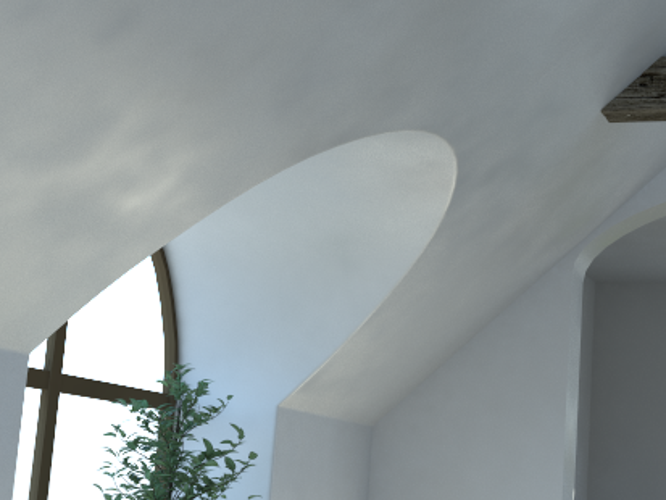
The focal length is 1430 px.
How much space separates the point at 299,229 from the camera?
6131mm

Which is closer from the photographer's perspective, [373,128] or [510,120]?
[373,128]

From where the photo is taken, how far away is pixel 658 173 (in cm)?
709

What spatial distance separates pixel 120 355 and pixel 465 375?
75.9 inches

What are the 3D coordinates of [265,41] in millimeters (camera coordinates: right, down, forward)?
(-188, -588, 4066)

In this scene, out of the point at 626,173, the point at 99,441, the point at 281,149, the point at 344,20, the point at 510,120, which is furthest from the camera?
the point at 626,173

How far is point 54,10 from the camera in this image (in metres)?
3.45

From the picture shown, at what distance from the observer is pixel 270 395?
6388mm

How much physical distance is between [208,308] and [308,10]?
2.63m

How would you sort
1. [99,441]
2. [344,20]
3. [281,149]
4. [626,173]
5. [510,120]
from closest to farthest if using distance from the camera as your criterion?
[344,20], [281,149], [510,120], [99,441], [626,173]

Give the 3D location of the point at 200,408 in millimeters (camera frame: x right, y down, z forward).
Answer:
(-580, 706, 6502)

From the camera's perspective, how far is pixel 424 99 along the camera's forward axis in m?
4.92

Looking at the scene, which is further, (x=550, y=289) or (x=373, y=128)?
(x=550, y=289)

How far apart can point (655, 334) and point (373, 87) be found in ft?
26.3

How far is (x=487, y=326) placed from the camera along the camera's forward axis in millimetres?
7291

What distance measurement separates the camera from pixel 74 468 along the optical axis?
5.87 metres

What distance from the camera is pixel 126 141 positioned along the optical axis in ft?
13.3

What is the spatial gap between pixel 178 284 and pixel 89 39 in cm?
298

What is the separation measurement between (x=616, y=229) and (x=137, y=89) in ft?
12.8

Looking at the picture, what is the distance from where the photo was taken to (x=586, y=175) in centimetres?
647

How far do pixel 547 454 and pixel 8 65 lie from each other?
4240mm

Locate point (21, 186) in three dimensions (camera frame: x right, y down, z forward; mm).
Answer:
(-820, -171, 3928)
